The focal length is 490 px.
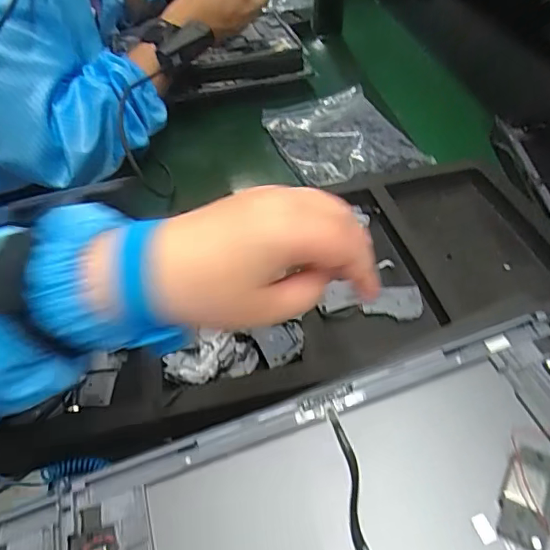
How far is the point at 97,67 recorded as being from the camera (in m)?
0.54

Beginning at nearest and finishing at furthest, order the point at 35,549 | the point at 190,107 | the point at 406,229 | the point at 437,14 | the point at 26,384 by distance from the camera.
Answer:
the point at 35,549, the point at 26,384, the point at 406,229, the point at 190,107, the point at 437,14

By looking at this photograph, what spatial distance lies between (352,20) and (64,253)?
0.80 m

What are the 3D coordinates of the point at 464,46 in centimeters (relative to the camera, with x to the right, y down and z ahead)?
(43.9, -52.7, 112.5)

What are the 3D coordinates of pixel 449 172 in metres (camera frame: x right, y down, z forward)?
(0.177, -0.104, 0.495)

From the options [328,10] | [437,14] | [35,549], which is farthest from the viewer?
[437,14]

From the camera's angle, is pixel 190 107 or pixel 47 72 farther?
pixel 190 107

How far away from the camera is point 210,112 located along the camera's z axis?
68.0 centimetres

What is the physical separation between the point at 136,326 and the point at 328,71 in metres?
0.54

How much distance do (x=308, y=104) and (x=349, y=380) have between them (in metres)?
0.49

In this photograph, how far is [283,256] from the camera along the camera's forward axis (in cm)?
22.1

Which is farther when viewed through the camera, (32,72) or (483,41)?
(483,41)

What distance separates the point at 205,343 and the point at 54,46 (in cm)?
35.3

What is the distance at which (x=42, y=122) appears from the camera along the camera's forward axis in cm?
50.5

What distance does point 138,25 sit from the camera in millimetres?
784

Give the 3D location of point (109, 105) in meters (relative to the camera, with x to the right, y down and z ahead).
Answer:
(-0.172, -0.176, 0.516)

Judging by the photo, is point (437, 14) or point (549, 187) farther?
point (437, 14)

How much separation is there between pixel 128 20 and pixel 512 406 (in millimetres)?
809

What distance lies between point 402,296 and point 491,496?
0.22 metres

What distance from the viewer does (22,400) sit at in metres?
0.26

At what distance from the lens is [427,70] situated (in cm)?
88.2

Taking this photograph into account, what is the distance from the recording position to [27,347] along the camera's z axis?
25.1cm

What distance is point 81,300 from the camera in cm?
22.9
